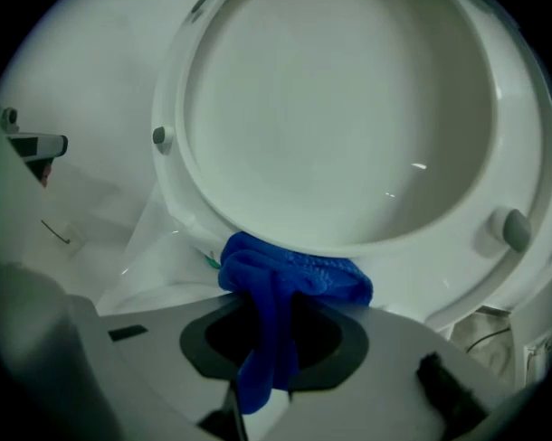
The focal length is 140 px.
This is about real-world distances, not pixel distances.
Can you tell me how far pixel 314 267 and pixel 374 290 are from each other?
6.3cm

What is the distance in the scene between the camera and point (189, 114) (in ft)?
0.390

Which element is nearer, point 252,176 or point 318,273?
point 318,273

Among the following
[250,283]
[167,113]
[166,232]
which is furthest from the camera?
[166,232]

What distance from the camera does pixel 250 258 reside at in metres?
0.100

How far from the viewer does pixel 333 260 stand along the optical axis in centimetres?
10.0

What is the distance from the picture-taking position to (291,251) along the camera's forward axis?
0.345 feet

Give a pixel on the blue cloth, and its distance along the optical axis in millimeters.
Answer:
(295, 276), 94 millimeters

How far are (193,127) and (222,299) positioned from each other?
6.96 inches

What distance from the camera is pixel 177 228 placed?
17.2 centimetres

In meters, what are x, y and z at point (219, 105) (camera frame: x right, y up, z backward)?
(-0.058, 0.119, -0.110)

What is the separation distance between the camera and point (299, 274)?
95mm

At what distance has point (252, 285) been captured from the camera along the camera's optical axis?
8.8 centimetres

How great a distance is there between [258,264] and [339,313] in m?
0.063

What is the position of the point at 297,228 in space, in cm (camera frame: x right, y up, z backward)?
(2.0, -0.7, -12.5)

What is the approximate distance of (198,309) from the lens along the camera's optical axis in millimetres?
61

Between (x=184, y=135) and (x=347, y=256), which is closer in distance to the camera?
(x=347, y=256)

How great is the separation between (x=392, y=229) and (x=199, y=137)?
7.94 inches
